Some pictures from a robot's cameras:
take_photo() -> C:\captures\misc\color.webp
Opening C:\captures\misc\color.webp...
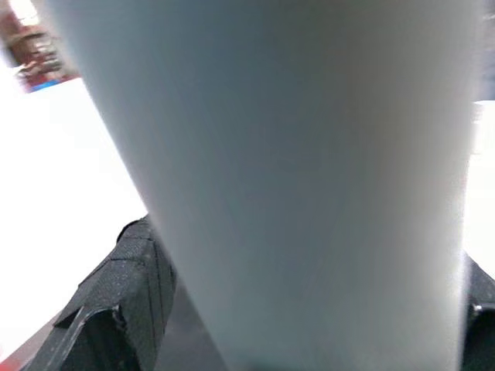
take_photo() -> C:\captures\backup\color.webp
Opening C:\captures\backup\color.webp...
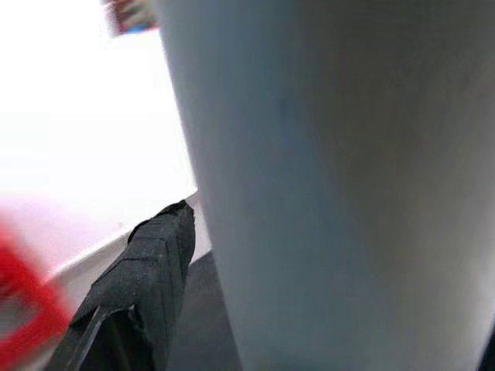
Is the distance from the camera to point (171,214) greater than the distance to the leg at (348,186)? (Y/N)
Y
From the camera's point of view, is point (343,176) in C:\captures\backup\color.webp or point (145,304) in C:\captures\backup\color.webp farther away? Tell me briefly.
I think point (145,304) in C:\captures\backup\color.webp.
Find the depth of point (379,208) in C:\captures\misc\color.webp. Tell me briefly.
Estimated at 4.3 cm.
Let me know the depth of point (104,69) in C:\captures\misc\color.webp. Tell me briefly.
Roughly 4.3 cm.
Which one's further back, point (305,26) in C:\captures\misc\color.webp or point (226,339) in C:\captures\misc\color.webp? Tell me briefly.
Point (226,339) in C:\captures\misc\color.webp, I'd say.
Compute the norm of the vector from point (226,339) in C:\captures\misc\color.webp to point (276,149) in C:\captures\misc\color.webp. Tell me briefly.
~4.1 cm
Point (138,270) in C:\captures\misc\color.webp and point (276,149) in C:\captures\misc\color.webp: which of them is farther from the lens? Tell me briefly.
Point (138,270) in C:\captures\misc\color.webp is deeper.
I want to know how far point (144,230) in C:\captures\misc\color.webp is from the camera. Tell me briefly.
Maybe 7.4 cm.
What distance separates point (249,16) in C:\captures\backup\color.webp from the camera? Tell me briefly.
It's about 3.4 cm away.
